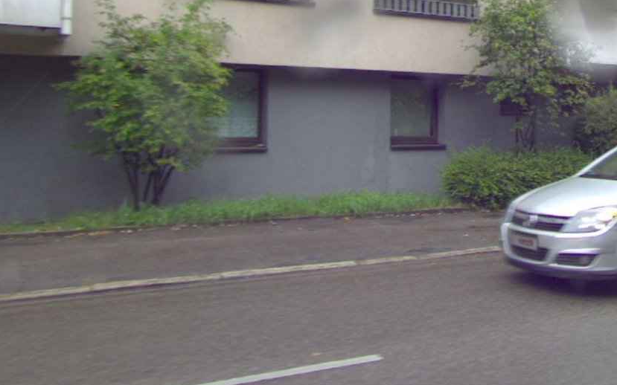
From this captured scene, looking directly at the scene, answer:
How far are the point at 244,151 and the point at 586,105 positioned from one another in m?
6.40

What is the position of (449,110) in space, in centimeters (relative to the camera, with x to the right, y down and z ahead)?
(270, -151, 1399)

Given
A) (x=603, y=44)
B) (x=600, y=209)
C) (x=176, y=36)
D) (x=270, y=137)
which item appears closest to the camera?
(x=600, y=209)

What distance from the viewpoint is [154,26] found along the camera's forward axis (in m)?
11.2

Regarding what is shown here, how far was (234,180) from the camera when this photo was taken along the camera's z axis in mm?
12599

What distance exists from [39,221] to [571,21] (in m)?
8.59

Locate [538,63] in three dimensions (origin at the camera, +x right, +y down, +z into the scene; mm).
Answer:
(4195, -2245, 12879)

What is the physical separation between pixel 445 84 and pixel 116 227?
21.4 feet

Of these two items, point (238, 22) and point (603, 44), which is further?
point (603, 44)

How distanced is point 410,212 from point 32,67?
5820mm

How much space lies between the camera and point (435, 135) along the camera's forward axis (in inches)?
556

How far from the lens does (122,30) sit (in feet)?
34.9

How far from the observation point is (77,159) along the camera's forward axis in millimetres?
11719

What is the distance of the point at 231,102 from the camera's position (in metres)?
12.9

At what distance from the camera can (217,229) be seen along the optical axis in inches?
406

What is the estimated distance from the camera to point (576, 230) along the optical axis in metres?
6.46

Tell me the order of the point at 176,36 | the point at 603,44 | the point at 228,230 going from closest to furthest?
the point at 228,230, the point at 176,36, the point at 603,44

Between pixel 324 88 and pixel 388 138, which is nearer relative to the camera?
pixel 324 88

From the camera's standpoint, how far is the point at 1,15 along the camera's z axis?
32.6 feet

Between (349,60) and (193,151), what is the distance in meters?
3.16

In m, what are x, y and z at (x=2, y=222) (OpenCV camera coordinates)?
(-3.76, 0.31, 10.45)

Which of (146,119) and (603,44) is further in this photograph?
(603,44)

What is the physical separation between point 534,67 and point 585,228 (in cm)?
615
